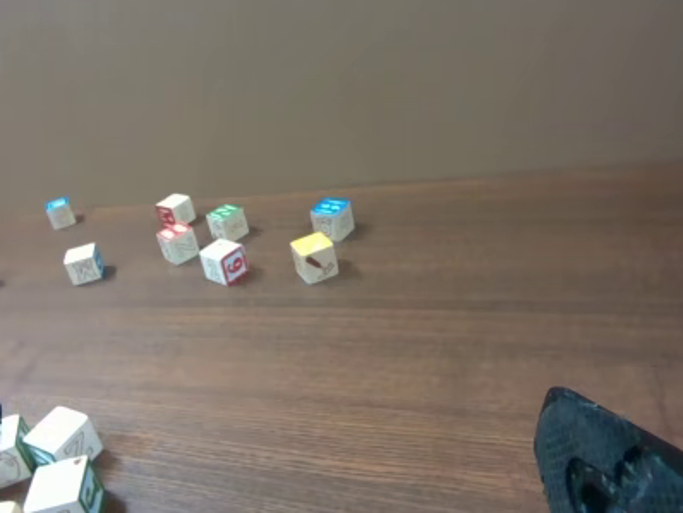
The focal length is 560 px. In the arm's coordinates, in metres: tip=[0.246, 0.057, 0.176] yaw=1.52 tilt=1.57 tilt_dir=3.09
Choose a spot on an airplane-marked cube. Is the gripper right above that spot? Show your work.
Airplane-marked cube: pixel (314, 251)
Where the gripper would land: below the image
Gap right in the image ≈ 0.003 m
Gap up in the image ≈ 0.338 m
Image right, in the arm's axes = (cos(yaw), sin(yaw)) = (cos(1.52), sin(1.52)) = (0.051, 0.999)
Image up, in the arm's axes = (-sin(yaw), cos(yaw)) = (-0.999, 0.051)
Move = gap right × image right + gap up × image up = 0.003 × (0.051, 0.999) + 0.338 × (-0.999, 0.051) = (-0.338, 0.020) m
Goal = tip + move = (0.246, 0.057) + (-0.338, 0.020) = (-0.092, 0.077) m
Distance to move = √((-0.338)² + 0.020²) = 0.339 m
Lined up (within 0.02 m)? 0.339 ≥ 0.02, so no
